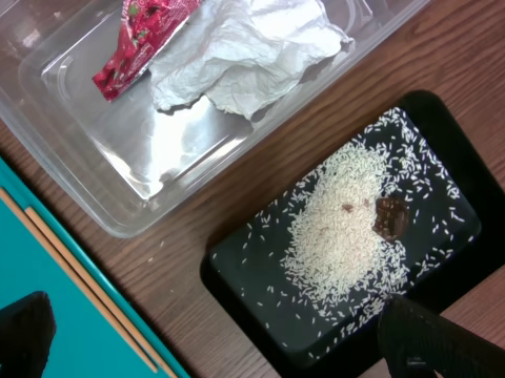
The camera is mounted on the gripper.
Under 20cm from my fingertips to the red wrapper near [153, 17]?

No

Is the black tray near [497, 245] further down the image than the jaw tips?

No.

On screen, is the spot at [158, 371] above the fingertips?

No.

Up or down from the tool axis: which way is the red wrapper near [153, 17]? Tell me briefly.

It's up in the gripper's frame.

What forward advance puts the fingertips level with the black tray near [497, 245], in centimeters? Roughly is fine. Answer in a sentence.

Projected onto the approach axis, the distance from the fingertips to the black tray near [497, 245] comes to 22cm.

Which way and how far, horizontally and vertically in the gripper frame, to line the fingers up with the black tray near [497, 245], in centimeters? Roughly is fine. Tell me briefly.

Shift 28cm right and 12cm down.

